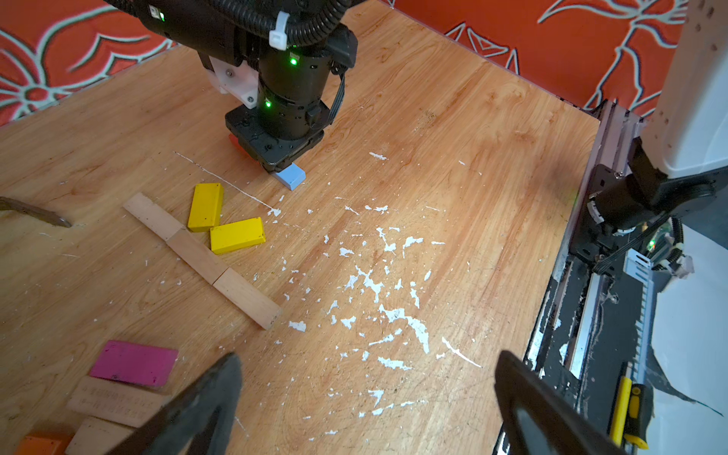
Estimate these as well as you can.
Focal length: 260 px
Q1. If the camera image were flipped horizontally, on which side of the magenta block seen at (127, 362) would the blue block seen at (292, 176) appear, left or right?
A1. left

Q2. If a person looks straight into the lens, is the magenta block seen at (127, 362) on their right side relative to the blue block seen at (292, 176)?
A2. yes

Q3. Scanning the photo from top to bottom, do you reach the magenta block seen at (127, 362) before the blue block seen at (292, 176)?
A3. no

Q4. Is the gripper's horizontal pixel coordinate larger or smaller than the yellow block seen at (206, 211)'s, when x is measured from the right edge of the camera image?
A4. smaller

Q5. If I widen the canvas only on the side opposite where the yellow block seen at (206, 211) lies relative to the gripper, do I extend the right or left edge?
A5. right

